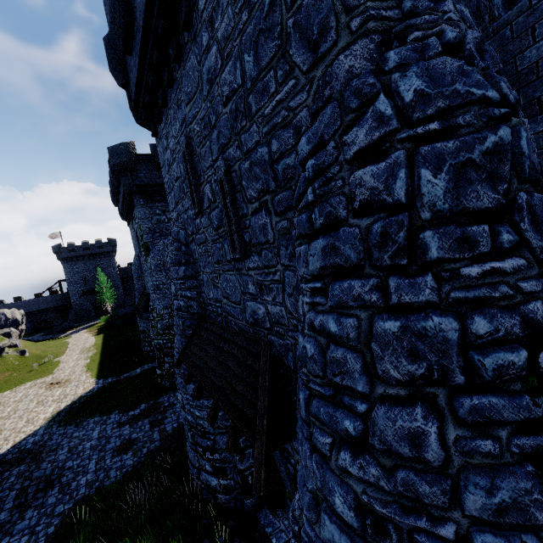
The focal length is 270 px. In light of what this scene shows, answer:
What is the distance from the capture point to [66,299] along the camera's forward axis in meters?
60.7

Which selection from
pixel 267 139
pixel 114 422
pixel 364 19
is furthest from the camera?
pixel 114 422

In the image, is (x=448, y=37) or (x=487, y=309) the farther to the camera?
(x=448, y=37)

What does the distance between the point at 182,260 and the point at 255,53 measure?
22.1 ft

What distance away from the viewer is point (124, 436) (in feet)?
46.5

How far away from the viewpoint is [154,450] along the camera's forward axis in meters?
12.6

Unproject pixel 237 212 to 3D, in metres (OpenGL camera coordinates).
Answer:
(-0.68, 1.19, -5.49)

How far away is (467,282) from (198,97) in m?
6.49

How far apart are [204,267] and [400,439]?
677 cm

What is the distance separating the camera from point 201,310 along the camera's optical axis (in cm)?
915

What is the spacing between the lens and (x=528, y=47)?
10.00ft

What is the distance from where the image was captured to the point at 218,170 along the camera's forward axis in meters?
5.68

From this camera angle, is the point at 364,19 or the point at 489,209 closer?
the point at 489,209

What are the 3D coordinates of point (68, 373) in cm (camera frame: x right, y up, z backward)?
(-1845, -928, -2466)

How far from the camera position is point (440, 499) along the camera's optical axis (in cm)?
224

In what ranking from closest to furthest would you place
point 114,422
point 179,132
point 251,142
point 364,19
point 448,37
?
point 448,37, point 364,19, point 251,142, point 179,132, point 114,422

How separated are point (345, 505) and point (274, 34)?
221 inches

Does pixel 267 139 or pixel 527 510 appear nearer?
pixel 527 510

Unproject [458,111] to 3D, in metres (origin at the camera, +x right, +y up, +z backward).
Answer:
(1.49, 1.27, -2.16)

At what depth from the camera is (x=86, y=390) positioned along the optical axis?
20500mm

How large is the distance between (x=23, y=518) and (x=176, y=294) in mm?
10160

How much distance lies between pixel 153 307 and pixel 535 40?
68.5 feet

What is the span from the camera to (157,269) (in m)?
19.4
